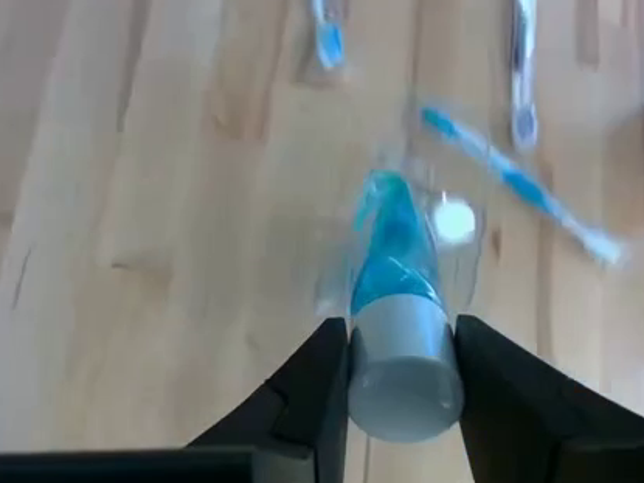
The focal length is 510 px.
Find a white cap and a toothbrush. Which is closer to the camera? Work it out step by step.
White cap: at (405, 387), depth ≈ 8.9 cm
Toothbrush: at (602, 246), depth ≈ 37.7 cm
Compare the depths: 8.9 < 37.7
Closer: white cap
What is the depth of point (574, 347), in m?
0.369
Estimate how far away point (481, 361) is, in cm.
8.3
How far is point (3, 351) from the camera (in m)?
0.271
